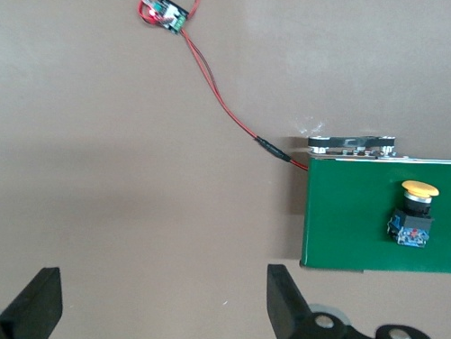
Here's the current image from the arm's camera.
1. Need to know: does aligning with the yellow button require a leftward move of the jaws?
no
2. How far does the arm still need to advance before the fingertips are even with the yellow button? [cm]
26.3
